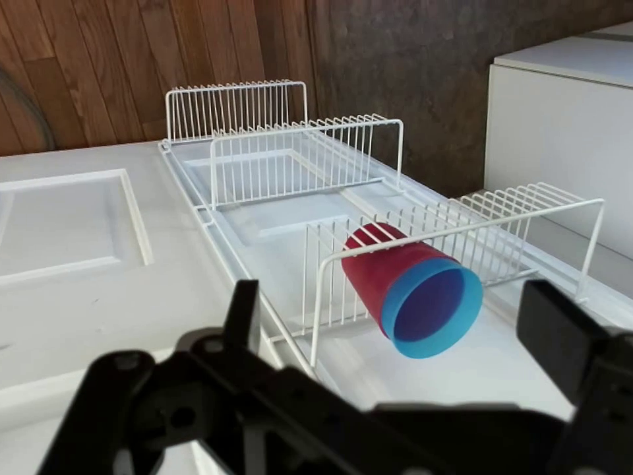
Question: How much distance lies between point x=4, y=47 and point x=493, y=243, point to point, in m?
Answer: Estimated: 0.914 m.

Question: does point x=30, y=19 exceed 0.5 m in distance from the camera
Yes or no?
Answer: yes

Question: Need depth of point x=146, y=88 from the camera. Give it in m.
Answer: It's about 1.008 m away.

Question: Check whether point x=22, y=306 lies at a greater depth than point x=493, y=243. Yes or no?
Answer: no

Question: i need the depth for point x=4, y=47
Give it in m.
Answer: The camera is 0.880 m from point x=4, y=47.

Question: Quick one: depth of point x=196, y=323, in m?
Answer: It's 0.465 m away.

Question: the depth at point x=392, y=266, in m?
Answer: It's 0.351 m away.

